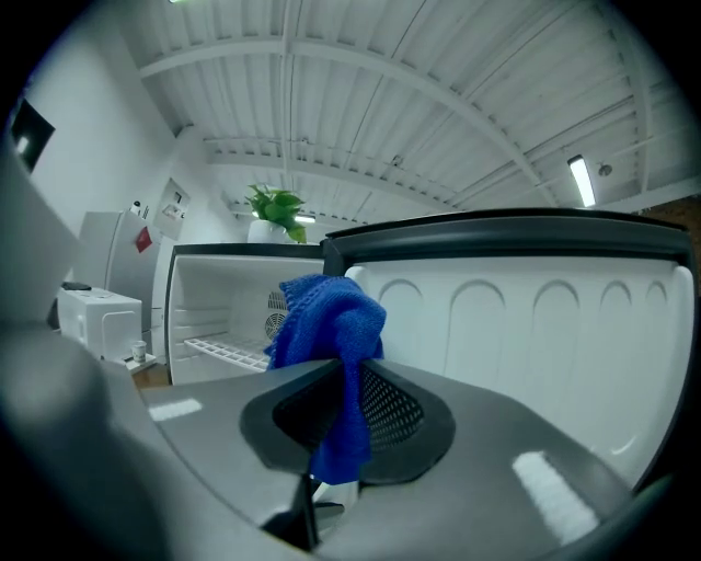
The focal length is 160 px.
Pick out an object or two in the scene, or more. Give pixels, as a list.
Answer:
- cloth (328, 323)

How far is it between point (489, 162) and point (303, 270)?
2643 mm

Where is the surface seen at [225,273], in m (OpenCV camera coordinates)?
(-0.351, -0.010, 0.384)

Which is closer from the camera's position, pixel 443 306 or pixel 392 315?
pixel 443 306

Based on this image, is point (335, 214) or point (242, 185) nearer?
point (242, 185)

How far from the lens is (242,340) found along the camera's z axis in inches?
15.49

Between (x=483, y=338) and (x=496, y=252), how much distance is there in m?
0.063

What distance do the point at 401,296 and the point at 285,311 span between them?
1.267ft

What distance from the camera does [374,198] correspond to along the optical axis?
2854mm

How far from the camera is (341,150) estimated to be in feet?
5.963

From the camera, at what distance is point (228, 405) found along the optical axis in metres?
0.042

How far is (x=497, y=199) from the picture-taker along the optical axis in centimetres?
215.5

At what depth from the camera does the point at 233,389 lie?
0.173 ft

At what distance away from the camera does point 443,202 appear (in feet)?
8.683

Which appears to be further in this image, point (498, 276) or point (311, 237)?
point (311, 237)

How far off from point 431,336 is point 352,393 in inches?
2.86

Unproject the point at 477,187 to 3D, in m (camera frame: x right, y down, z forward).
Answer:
(1.907, -1.386, 2.047)

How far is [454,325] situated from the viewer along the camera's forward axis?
112 mm
